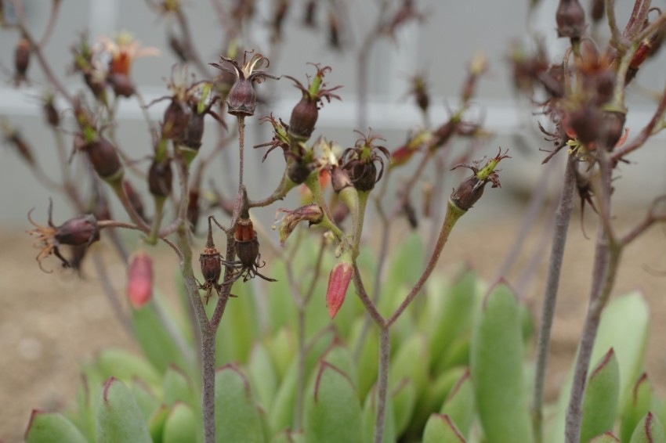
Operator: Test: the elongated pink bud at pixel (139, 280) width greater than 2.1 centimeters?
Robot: no
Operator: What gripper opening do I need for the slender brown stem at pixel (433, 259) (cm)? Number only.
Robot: 0.2
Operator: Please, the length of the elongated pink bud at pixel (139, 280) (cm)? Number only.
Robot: 2.1
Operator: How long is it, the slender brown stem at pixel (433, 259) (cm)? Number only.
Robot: 3.7
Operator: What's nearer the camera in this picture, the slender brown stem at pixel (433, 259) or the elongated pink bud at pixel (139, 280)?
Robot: slender brown stem
